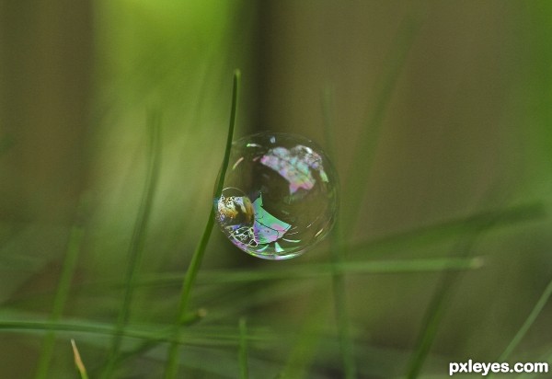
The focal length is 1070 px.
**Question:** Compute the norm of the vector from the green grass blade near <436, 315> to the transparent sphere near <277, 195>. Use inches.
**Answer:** 1.9 in

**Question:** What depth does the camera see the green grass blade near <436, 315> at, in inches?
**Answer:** 8.0 in

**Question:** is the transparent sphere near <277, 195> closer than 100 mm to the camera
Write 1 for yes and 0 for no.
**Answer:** 0

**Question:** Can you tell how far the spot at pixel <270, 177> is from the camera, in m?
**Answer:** 0.234 m

